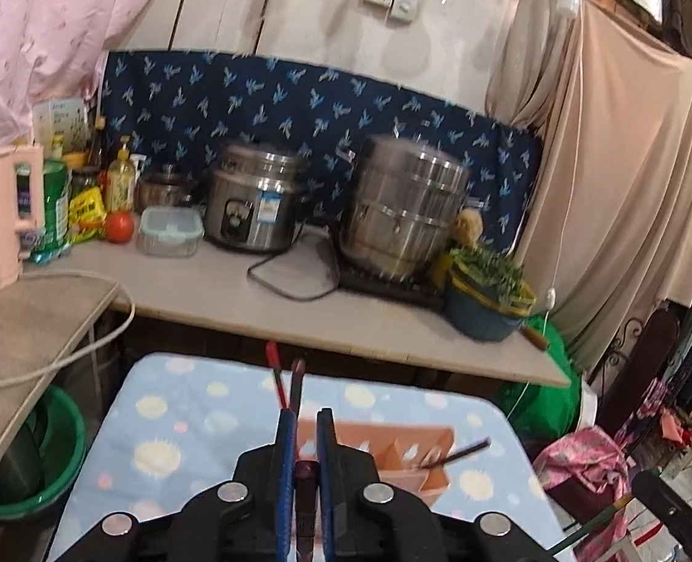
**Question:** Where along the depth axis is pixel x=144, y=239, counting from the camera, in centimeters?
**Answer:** 75.4 cm.

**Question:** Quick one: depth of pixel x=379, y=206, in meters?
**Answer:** 0.828 m.

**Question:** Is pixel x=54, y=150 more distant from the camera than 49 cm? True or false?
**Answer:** True.

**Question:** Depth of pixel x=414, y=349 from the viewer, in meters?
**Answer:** 0.747 m.

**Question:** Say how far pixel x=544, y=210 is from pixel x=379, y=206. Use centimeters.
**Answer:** 65.4 cm.

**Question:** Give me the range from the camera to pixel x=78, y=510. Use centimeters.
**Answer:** 27.6 cm.

